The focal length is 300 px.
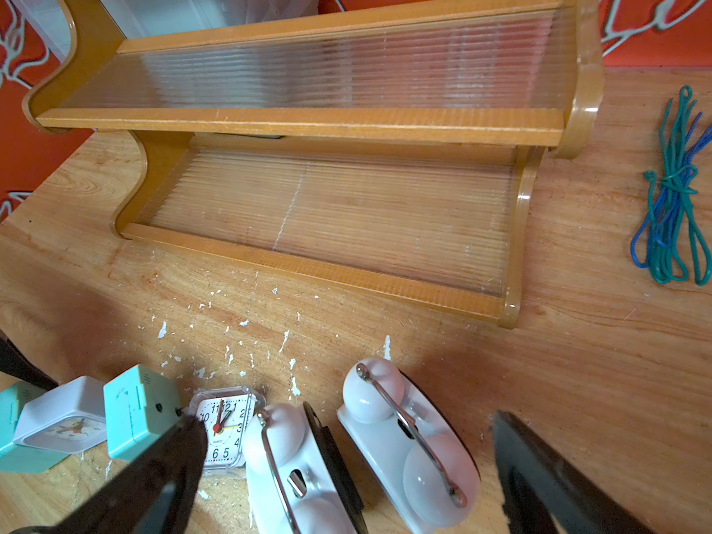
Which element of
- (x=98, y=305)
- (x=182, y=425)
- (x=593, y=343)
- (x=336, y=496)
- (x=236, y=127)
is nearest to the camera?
(x=182, y=425)

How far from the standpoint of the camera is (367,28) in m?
0.25

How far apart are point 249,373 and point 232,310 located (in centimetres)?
7.4

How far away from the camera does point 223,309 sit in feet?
1.10

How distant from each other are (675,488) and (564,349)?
0.09 m

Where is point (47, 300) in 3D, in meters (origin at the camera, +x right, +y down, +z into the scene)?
(-0.427, 0.043, 0.400)

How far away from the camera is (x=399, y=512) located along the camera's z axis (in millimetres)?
153

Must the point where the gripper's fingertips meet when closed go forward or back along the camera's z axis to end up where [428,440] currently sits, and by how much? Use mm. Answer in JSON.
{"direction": "forward", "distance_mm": 60}

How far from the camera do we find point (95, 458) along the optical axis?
0.28 meters

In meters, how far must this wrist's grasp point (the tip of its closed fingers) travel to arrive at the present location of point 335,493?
0.09

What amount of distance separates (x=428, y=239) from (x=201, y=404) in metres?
0.27

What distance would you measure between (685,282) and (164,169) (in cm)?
61.3

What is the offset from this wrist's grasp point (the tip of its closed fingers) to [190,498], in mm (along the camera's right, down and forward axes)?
(-46, 15, -9)

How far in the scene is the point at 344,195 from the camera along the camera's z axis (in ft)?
1.24

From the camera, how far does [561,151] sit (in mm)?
158

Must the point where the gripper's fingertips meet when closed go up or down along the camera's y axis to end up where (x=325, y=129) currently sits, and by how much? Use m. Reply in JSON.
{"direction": "up", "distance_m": 0.135}

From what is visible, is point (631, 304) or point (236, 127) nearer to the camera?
point (236, 127)

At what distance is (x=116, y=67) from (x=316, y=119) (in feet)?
1.04

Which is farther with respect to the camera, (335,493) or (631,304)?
(631,304)

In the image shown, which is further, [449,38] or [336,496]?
[449,38]

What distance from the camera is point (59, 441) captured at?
10.19 inches

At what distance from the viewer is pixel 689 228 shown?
0.27 metres

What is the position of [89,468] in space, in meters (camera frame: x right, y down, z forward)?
(-0.253, 0.178, 0.279)

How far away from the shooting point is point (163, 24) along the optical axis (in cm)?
35.2

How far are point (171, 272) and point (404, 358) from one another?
0.31 m

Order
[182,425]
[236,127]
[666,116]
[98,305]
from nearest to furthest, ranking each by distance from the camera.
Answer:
[182,425] → [236,127] → [666,116] → [98,305]

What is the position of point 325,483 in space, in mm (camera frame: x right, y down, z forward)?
(-16, 107, 161)
